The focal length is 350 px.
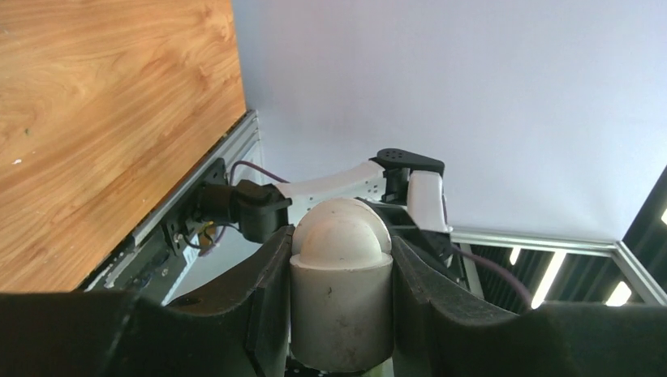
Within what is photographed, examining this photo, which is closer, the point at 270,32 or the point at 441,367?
the point at 441,367

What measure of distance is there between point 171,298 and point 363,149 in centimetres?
50.4

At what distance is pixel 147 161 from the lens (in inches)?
17.47

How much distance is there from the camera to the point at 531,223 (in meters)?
0.868

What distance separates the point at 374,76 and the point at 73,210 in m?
0.576

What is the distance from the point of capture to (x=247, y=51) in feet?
2.433

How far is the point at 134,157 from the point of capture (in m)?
0.421

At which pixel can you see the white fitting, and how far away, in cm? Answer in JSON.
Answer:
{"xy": [342, 307], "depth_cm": 10.5}

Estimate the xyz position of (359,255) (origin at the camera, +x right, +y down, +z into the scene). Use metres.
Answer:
(0.008, 0.021, 0.110)

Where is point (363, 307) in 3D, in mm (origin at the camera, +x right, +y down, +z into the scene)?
(9, 36, 106)

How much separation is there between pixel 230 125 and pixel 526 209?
2.354 feet

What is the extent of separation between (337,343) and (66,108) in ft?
1.148

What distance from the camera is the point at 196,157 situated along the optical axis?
56.5cm

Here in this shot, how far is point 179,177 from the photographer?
0.523 meters

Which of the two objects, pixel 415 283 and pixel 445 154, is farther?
pixel 445 154

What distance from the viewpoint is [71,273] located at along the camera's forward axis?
0.343m

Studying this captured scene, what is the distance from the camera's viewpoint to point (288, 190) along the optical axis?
1.825ft
